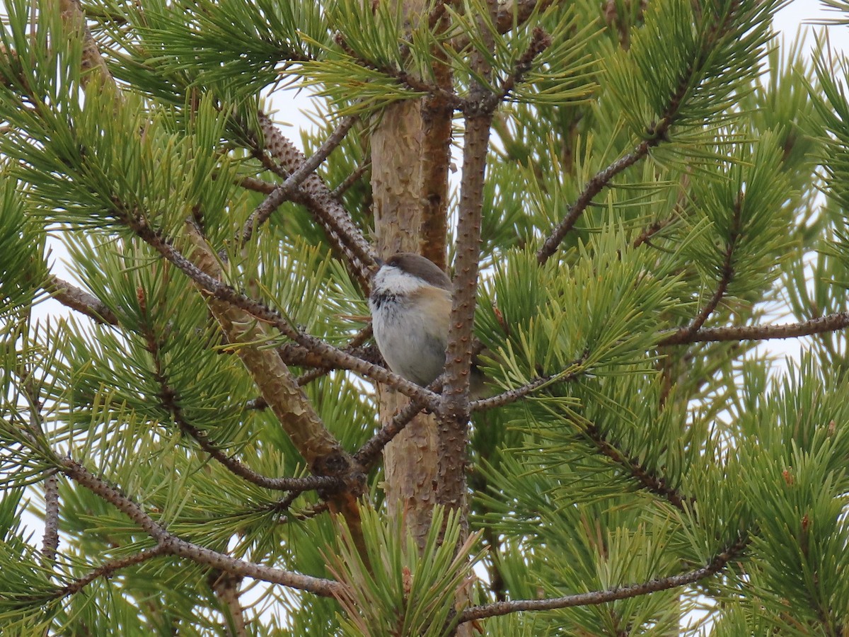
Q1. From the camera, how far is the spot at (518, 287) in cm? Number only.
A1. 62.1

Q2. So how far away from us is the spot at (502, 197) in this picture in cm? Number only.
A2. 89.9

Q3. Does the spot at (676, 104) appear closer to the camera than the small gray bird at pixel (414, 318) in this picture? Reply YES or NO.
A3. YES

